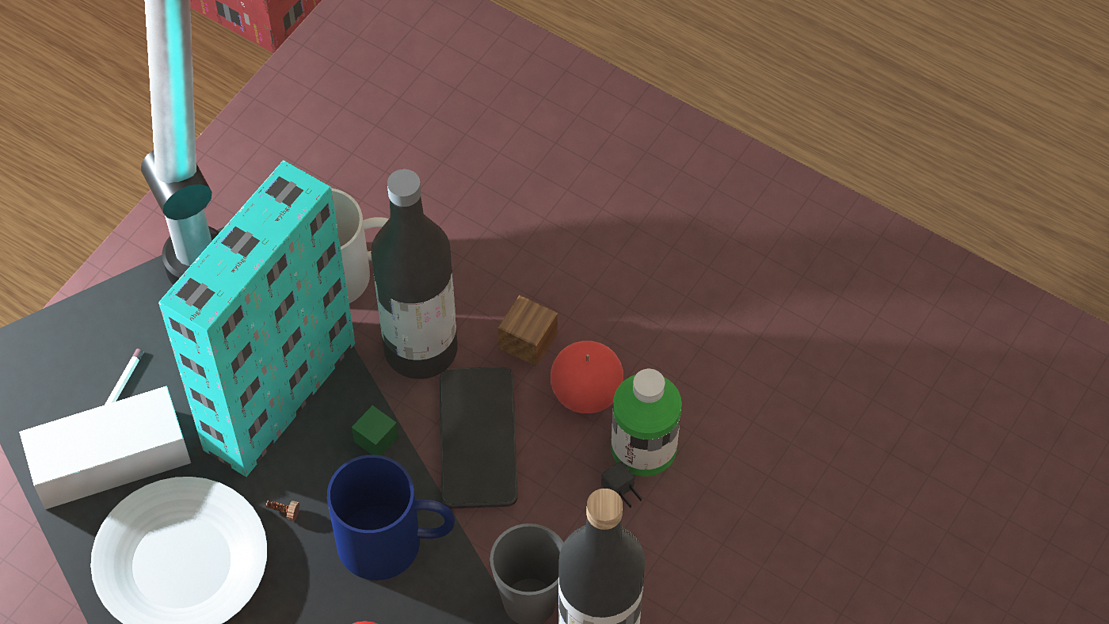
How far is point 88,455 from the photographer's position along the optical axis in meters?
2.113

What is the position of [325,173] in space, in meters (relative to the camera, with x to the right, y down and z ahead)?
(-0.247, -0.149, 2.348)

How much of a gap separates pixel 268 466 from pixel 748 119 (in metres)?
1.460

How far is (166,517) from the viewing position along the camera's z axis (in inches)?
83.96

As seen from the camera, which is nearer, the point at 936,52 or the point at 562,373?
the point at 562,373

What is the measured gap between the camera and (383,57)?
2429mm

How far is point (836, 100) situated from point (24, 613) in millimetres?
1771

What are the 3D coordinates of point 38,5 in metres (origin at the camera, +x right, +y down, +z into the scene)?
(-0.839, -0.498, 3.537)

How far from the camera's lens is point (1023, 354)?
223.5 centimetres

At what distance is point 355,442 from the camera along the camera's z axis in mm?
2180

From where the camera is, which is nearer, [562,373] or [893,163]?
[562,373]

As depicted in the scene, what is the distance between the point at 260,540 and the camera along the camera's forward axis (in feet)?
6.907

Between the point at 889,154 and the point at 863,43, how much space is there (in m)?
0.218

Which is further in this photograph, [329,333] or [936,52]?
[936,52]

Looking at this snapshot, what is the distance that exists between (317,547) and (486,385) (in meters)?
0.240

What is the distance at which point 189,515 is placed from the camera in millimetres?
2134

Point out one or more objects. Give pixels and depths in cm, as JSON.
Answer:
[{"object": "cube", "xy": [375, 431], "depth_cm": 215.2}, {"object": "mug", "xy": [375, 506], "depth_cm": 214.1}]

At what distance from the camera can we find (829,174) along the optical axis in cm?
336.9
